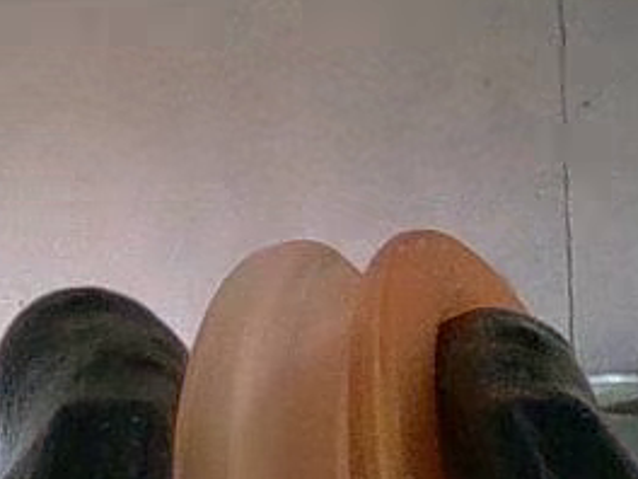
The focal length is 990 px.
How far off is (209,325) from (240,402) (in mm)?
17

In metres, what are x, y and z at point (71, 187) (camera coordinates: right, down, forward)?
(-0.173, -0.036, 0.680)

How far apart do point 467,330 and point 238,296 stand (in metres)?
0.026

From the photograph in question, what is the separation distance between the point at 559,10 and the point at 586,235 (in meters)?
0.149

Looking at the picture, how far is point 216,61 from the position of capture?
67.9cm

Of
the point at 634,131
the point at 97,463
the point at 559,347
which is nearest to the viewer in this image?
the point at 97,463

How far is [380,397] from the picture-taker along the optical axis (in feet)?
0.268

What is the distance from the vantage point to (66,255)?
68.0 centimetres

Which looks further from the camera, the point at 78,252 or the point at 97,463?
the point at 78,252

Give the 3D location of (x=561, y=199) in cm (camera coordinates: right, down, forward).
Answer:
(16.0, -2.5, 66.7)

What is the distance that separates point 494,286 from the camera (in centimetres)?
11.6

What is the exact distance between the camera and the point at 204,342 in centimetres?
9.7

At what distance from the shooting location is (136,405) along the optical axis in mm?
78

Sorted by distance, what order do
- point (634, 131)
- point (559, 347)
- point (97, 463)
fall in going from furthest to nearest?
point (634, 131) > point (559, 347) > point (97, 463)

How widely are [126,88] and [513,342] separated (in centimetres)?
62.2

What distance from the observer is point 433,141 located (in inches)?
26.42

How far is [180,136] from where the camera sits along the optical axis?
2.224 feet

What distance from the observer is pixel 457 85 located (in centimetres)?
67.1

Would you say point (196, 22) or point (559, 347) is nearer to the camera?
point (559, 347)

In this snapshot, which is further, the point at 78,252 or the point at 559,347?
the point at 78,252

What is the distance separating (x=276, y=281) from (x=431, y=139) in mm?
575

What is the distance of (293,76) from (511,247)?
0.612 feet

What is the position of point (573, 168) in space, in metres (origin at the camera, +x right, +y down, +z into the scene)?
(0.168, -0.046, 0.667)
